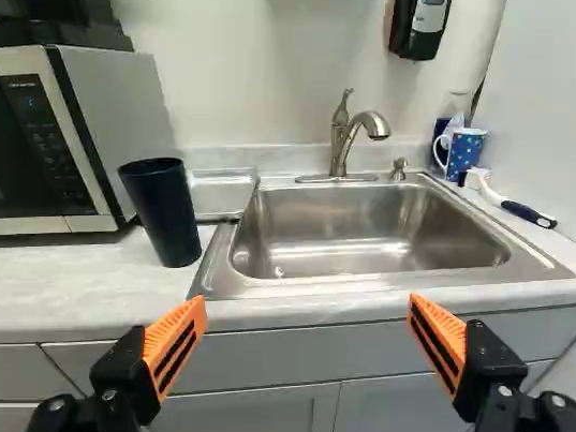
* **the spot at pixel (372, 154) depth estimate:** 85.8 cm
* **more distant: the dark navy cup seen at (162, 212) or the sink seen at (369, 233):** The sink
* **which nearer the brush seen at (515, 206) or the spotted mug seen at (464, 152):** The brush
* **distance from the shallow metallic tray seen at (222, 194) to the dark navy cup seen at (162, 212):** 31.6 cm
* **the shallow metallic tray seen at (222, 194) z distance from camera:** 71.2 cm
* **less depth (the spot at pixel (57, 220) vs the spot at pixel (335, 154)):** The spot at pixel (57, 220)
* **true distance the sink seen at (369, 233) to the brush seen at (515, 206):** 37.2 cm
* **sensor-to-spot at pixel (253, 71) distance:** 77.6 cm
